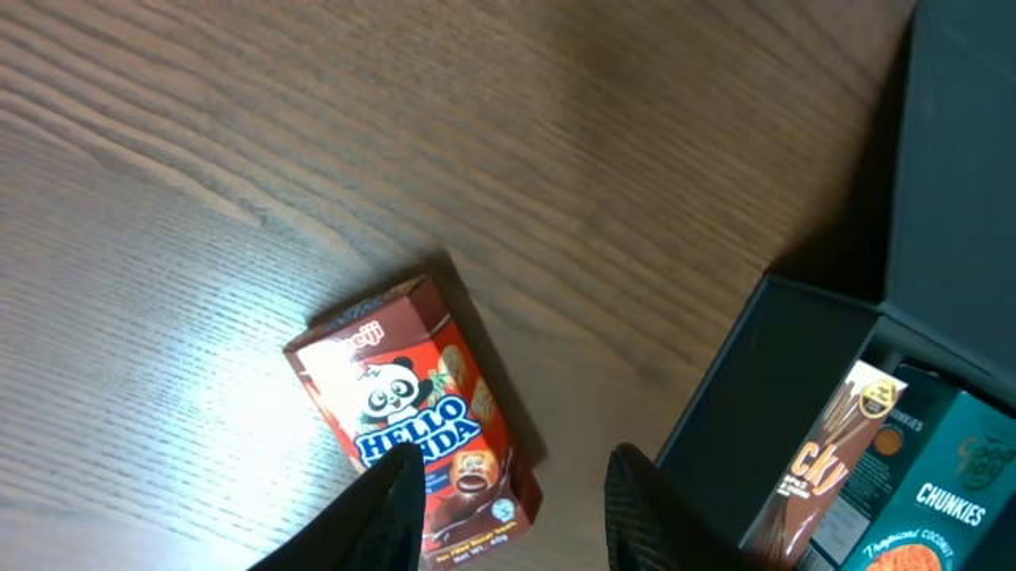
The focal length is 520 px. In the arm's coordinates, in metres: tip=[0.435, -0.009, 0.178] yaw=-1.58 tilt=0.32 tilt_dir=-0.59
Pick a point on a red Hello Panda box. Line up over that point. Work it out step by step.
Red Hello Panda box: at (383, 364)
Going straight down, the gripper lands at: (447, 282)
Error right in the picture: about -0.032 m
Error up in the picture: about -0.030 m
Picture right, in the arm's axes = (cos(yaw), sin(yaw)) = (cos(-1.58), sin(-1.58)) = (-0.009, -1.000)
Picture up, in the arm's axes = (-sin(yaw), cos(yaw)) = (1.000, -0.009)
Move = error right * picture right + error up * picture up = -0.032 * (-0.009, -1.000) + (-0.030) * (1.000, -0.009) = (-0.030, 0.032) m
Goal = tip + move = (0.435, -0.009) + (-0.030, 0.032) = (0.405, 0.023) m
Distance to move = sqrt((-0.030)^2 + 0.032^2) = 0.044 m
Already lined up (within 0.02 m)? 0.044 >= 0.02, so no
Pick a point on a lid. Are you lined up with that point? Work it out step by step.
Lid: at (950, 287)
Going straight down, the gripper lands at: (447, 282)
Error right in the picture: about 0.231 m
Error up in the picture: about 0.007 m
Picture right, in the arm's axes = (cos(yaw), sin(yaw)) = (cos(-1.58), sin(-1.58)) = (-0.009, -1.000)
Picture up, in the arm's axes = (-sin(yaw), cos(yaw)) = (1.000, -0.009)
Move = error right * picture right + error up * picture up = 0.231 * (-0.009, -1.000) + 0.007 * (1.000, -0.009) = (0.005, -0.231) m
Goal = tip + move = (0.435, -0.009) + (0.005, -0.231) = (0.440, -0.240) m
Distance to move = sqrt(0.005^2 + (-0.231)^2) = 0.231 m
Lined up (within 0.02 m)? 0.231 >= 0.02, so no
